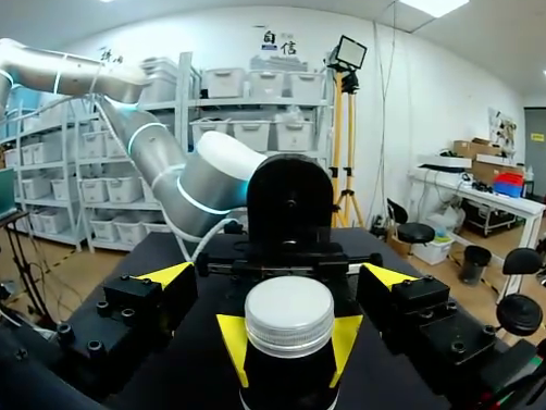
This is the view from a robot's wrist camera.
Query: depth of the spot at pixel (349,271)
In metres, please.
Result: The distance between the lens and the spot at pixel (349,271) is 0.17 metres.
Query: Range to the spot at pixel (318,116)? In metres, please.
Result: In camera coordinates, the spot at pixel (318,116) has a depth of 1.95 metres.
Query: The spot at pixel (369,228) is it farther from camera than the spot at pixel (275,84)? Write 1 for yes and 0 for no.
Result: 1
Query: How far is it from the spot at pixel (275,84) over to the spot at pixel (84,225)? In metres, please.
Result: The estimated distance from the spot at pixel (84,225) to the spot at pixel (275,84) is 2.20 metres.
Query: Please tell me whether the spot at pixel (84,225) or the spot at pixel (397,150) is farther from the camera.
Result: Seen from the camera, of the spot at pixel (84,225) and the spot at pixel (397,150) the further one is the spot at pixel (397,150).
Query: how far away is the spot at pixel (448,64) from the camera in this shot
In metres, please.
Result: Looking through the camera, the spot at pixel (448,64) is about 2.01 metres away.
